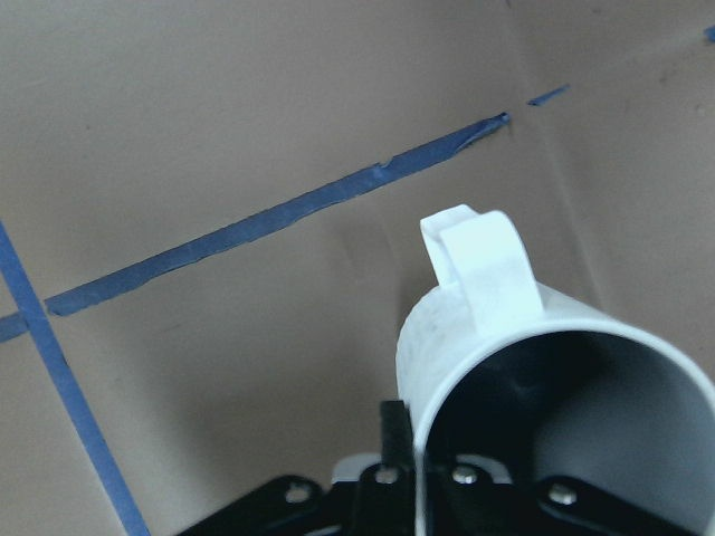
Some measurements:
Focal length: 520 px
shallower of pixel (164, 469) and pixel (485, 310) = pixel (485, 310)
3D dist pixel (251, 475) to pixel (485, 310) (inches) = 5.9
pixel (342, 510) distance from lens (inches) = 4.3
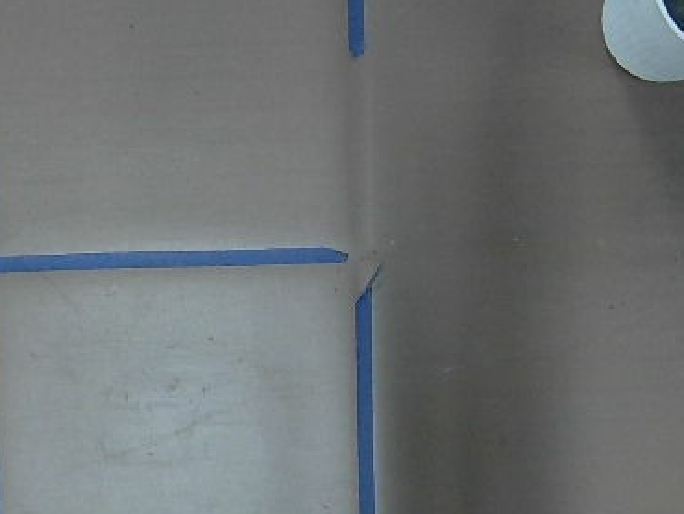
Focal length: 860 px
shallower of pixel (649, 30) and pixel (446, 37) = pixel (649, 30)
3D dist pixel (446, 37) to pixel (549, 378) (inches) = 8.6
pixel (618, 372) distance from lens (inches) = 21.0
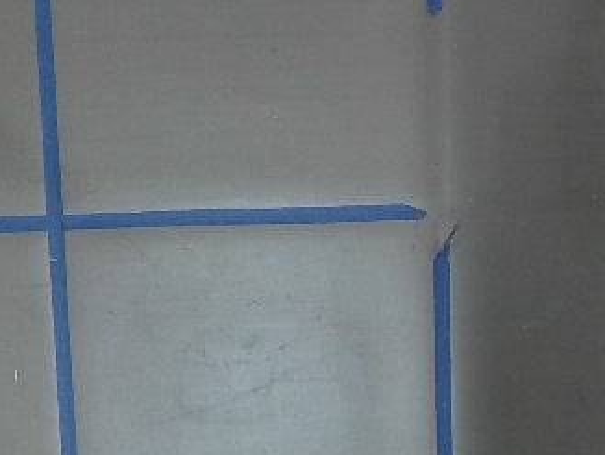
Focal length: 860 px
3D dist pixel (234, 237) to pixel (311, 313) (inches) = 2.7
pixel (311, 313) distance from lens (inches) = 21.3
